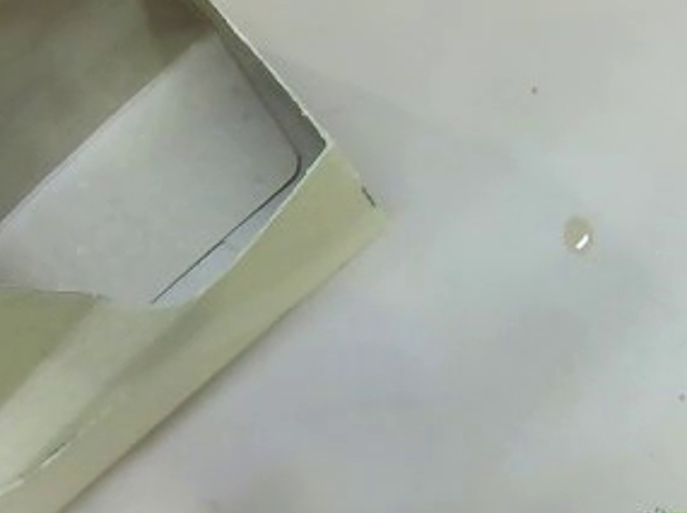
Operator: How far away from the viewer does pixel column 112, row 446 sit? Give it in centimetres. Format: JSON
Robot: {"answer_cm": 23.1}
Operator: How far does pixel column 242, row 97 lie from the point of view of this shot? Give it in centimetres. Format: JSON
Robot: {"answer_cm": 25.9}
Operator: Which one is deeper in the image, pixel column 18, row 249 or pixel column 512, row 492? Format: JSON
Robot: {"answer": "pixel column 18, row 249"}
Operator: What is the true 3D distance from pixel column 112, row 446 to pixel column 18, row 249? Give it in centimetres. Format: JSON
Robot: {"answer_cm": 7.6}
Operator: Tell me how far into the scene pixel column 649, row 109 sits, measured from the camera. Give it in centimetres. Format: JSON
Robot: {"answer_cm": 23.7}
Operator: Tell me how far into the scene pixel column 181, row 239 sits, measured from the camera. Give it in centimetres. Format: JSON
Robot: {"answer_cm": 25.6}
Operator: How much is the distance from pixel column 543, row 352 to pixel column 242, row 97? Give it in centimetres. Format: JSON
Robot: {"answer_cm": 11.5}
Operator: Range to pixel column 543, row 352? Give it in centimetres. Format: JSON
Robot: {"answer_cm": 23.3}
